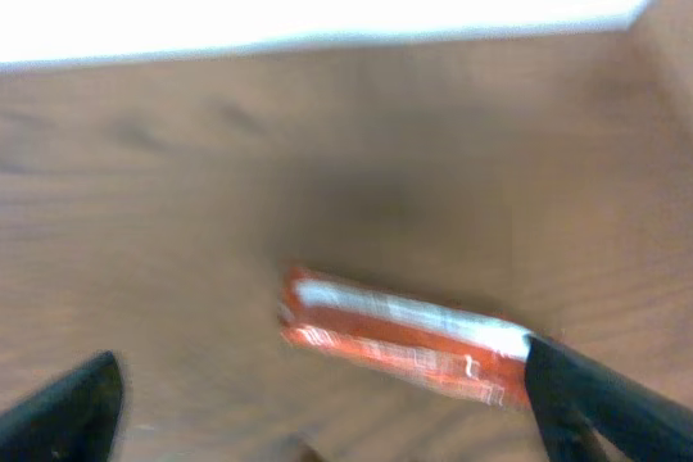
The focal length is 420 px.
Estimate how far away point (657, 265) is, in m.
0.294
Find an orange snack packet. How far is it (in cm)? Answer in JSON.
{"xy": [456, 350], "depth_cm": 23.8}
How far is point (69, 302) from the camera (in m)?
0.254
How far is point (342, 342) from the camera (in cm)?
24.1
